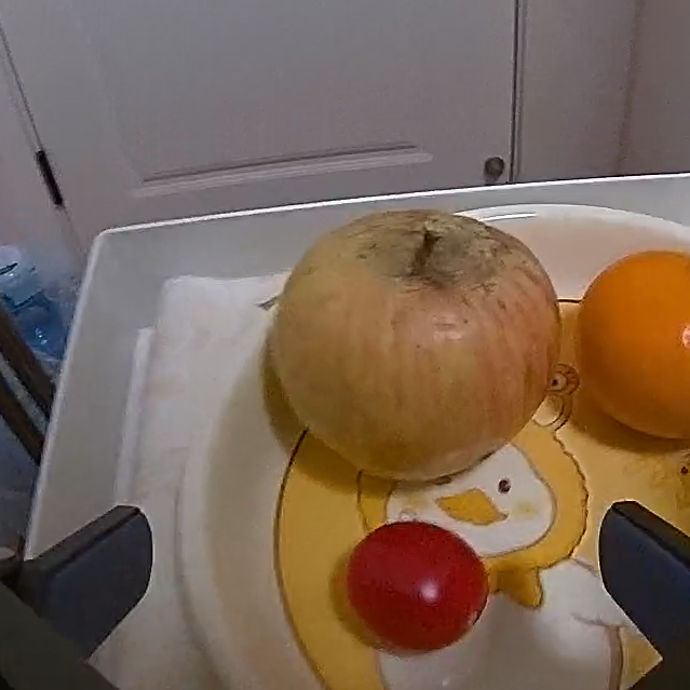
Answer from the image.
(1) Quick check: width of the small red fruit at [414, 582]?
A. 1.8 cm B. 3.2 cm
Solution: B.
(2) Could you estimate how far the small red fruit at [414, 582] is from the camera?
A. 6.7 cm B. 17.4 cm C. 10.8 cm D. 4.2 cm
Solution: B.
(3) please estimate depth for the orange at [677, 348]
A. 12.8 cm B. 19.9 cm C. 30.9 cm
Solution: B.
